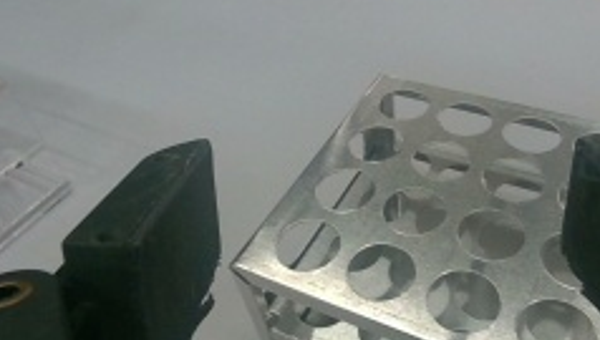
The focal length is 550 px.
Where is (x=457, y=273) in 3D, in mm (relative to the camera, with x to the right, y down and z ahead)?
(42, 27, 141)

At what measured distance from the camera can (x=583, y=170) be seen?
0.284 feet

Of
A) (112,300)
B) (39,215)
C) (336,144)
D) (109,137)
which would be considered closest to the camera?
(112,300)

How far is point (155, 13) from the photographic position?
450 millimetres

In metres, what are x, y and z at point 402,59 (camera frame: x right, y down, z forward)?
(0.067, -0.072, 0.353)

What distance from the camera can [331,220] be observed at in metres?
0.163

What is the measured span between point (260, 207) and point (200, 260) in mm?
184

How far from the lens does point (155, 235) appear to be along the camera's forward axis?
2.97 inches

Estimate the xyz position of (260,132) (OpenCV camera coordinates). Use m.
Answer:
(-0.022, -0.022, 0.320)

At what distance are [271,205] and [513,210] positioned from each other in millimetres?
144

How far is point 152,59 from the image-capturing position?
1.304 ft

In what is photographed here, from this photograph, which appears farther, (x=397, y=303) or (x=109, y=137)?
(x=109, y=137)

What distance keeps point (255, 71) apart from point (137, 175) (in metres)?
0.285

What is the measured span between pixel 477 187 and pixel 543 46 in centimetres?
22.4

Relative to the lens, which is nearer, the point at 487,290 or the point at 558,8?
the point at 487,290

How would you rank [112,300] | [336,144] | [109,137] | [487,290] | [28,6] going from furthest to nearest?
[28,6]
[109,137]
[336,144]
[487,290]
[112,300]

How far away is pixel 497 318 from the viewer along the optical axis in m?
0.130

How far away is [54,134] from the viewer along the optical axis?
13.69 inches

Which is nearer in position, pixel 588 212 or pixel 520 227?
pixel 588 212

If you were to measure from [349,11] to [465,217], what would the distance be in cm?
28.8

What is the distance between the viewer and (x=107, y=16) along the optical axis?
45.8 cm

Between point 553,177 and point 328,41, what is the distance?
24.6 centimetres

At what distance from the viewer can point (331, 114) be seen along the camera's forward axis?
0.322 metres
